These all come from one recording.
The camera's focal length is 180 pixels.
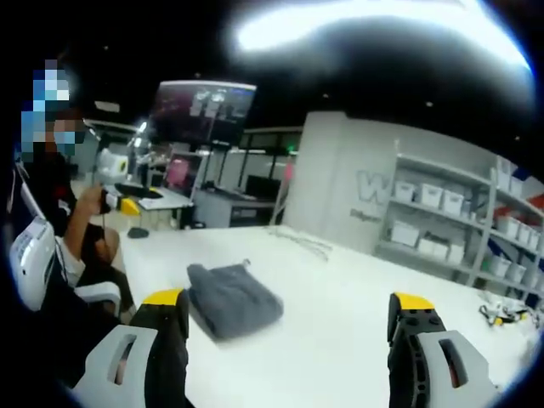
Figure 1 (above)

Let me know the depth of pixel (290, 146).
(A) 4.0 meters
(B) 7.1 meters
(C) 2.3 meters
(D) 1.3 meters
(A) 4.0 meters
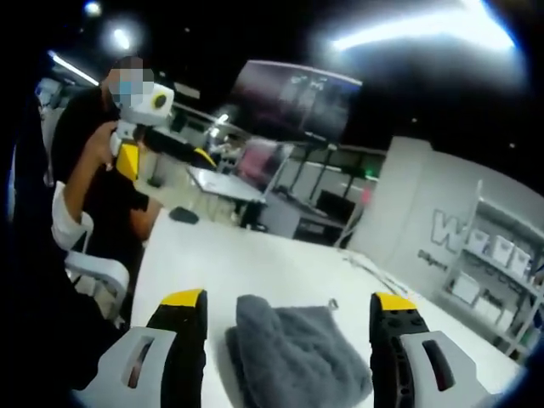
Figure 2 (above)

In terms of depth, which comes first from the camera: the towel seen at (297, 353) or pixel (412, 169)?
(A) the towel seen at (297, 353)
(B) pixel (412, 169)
(A) the towel seen at (297, 353)
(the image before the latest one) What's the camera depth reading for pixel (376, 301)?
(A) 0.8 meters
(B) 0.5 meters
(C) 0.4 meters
(B) 0.5 meters
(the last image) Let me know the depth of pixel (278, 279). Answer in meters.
0.4 meters
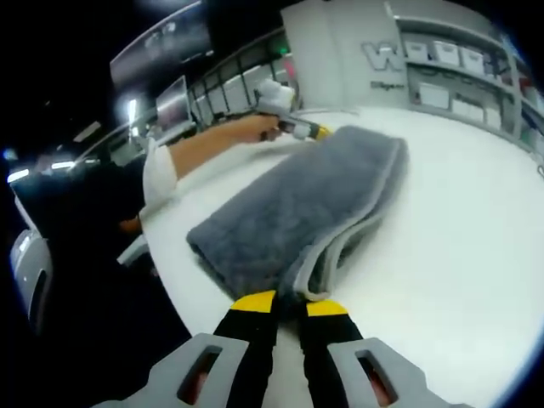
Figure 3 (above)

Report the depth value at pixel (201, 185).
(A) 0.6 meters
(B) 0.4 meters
(B) 0.4 meters
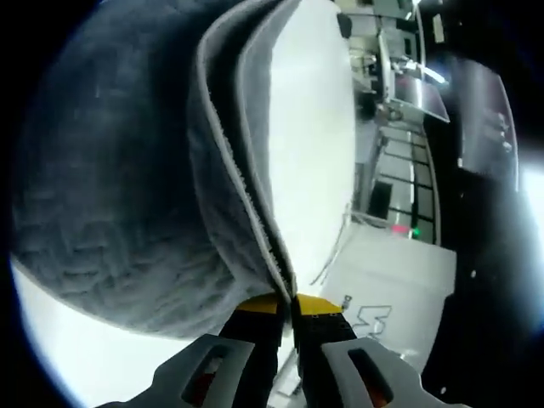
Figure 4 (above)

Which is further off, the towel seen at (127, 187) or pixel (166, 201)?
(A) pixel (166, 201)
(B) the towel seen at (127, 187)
(A) pixel (166, 201)
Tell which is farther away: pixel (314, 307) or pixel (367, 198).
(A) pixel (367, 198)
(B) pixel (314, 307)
(A) pixel (367, 198)
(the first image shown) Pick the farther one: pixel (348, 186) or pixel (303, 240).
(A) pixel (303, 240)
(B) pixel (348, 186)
(B) pixel (348, 186)
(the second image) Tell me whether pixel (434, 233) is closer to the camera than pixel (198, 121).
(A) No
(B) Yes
(B) Yes
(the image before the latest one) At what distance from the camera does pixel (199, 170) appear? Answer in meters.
0.5 meters
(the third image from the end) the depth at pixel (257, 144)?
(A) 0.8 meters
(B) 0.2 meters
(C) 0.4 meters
(A) 0.8 meters
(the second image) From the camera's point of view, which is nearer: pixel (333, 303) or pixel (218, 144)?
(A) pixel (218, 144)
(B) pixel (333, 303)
(B) pixel (333, 303)
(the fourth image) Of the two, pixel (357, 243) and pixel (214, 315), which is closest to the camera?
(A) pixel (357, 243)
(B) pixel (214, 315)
(B) pixel (214, 315)
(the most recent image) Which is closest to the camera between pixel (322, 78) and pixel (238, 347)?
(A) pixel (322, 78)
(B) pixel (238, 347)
(B) pixel (238, 347)
